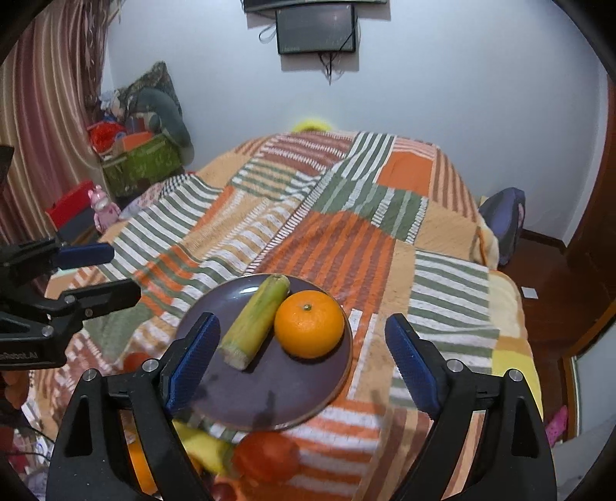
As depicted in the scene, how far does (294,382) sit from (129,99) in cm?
181.7

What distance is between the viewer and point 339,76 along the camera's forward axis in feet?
3.126

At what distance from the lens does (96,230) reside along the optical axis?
73.3 cm

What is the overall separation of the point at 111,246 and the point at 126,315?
0.164 m

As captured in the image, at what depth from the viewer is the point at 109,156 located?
41.78 inches

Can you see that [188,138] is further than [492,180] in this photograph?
Yes

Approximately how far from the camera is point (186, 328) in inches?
9.58

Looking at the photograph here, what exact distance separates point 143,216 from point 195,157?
1.335 meters

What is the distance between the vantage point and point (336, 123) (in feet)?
3.733

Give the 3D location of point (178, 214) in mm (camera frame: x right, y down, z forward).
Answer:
(-243, -81, 423)

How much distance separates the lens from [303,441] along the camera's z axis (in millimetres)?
158

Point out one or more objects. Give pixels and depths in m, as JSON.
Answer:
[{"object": "dark purple plate", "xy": [285, 389], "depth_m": 0.199}, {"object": "backpack", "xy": [502, 219], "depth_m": 0.924}, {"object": "red tomato", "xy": [266, 456], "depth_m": 0.125}, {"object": "yellow fruit", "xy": [204, 447], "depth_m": 0.135}, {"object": "striped bedspread", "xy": [346, 215], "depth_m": 0.377}]

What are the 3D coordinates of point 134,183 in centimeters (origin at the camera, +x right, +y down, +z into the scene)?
(-103.5, -45.0, 116.7)

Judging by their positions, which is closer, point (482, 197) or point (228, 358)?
point (228, 358)

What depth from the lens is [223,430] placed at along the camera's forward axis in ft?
0.552

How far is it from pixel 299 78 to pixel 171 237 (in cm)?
111.5

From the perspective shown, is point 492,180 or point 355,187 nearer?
point 355,187

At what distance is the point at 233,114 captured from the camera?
121.9 centimetres
